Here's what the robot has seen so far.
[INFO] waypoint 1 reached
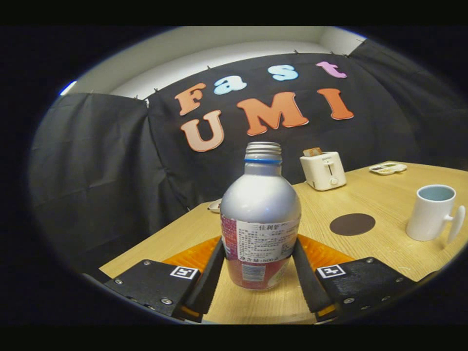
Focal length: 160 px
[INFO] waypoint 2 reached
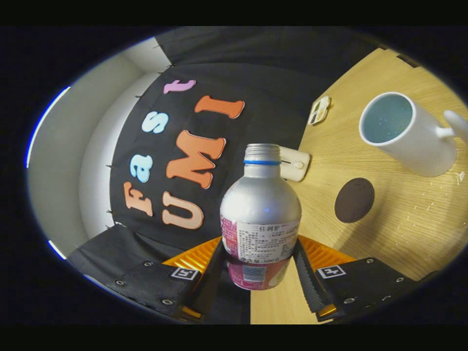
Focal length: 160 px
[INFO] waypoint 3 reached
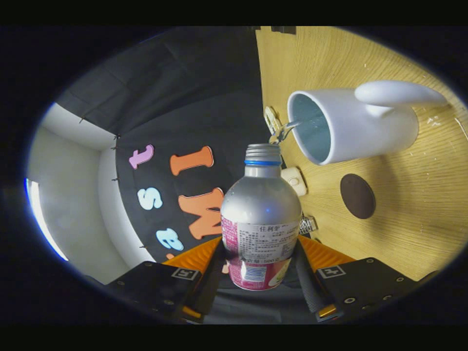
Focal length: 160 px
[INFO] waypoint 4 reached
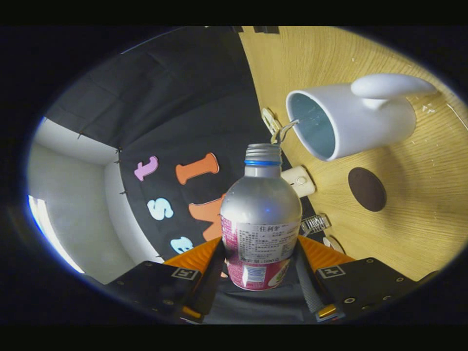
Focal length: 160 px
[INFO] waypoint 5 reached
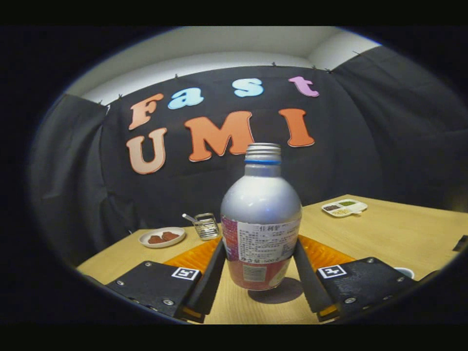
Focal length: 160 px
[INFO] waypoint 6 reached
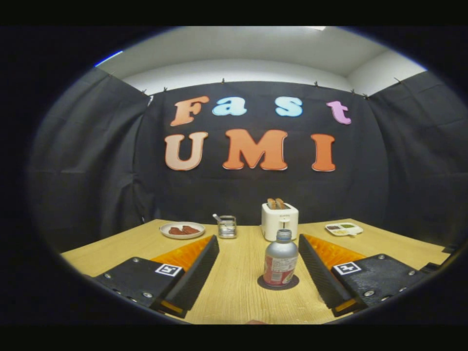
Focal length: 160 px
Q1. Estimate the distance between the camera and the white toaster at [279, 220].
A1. 24.2 in

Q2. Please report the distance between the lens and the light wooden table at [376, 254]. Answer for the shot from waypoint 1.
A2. 5.2 in

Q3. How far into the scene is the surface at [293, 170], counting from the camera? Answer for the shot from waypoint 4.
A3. 22.8 in

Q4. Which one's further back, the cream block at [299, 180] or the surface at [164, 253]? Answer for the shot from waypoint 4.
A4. the surface at [164, 253]

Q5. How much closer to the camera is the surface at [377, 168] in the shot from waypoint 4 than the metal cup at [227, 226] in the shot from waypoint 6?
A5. 21.5 in

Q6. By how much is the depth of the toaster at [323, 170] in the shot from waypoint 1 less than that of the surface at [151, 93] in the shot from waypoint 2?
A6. 17.5 in

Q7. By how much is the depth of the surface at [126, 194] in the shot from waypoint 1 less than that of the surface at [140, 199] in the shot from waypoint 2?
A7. 5.4 in

